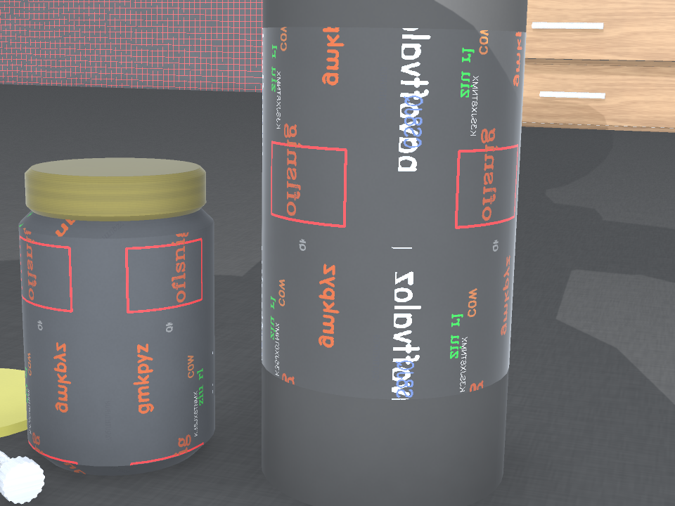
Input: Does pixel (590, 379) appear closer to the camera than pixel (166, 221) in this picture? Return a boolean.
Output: false
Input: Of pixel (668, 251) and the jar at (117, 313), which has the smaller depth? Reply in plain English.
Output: Between pixel (668, 251) and the jar at (117, 313), the one that comes first in depth is the jar at (117, 313).
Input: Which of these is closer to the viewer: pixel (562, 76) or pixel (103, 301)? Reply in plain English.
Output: Pixel (562, 76) and pixel (103, 301) differ in depth, and the closer of them is pixel (103, 301).
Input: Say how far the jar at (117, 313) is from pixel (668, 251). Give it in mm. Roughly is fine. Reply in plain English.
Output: The distance separating the jar at (117, 313) and pixel (668, 251) is roughly 559 millimetres.
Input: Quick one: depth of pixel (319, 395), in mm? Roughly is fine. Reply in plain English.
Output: The depth at pixel (319, 395) is 333 millimetres.
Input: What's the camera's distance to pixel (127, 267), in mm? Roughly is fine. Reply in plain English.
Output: Along the camera's viewing axis, pixel (127, 267) is 344 millimetres out.
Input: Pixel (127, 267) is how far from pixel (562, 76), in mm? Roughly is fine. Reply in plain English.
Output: Straight-line distance, pixel (562, 76) to pixel (127, 267): 1825 millimetres.
